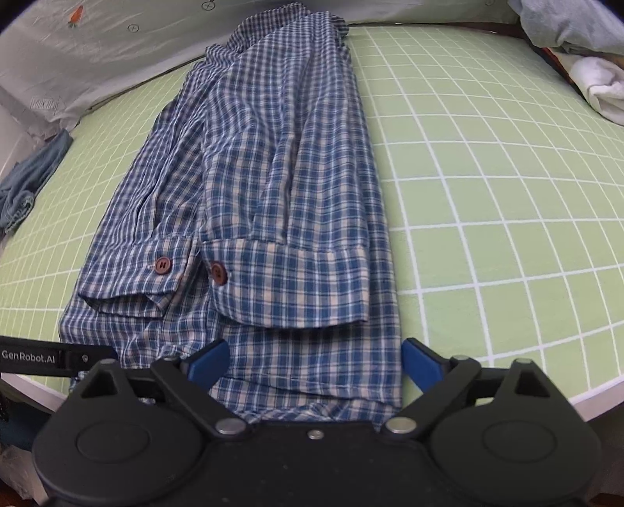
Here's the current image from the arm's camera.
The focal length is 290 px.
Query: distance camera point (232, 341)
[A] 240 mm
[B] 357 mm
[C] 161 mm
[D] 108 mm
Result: [C] 161 mm
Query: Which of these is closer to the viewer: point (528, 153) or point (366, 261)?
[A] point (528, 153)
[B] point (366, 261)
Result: [B] point (366, 261)
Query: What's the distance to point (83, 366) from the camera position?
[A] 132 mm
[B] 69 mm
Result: [A] 132 mm
